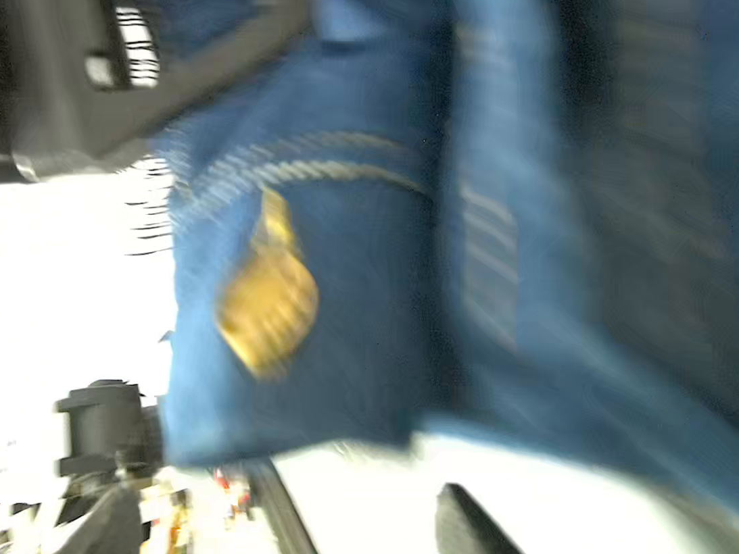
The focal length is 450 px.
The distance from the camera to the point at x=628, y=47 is 8.3 centimetres.
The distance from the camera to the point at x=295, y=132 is 10.4 centimetres.
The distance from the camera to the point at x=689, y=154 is 8.2 centimetres.
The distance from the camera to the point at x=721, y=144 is 7.8 centimetres.
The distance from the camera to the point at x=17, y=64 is 9.8 centimetres.
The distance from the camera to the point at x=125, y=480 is 37.7 centimetres.
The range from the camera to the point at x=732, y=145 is 7.7 centimetres.
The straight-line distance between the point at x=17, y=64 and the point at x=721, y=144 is 14.5 centimetres.
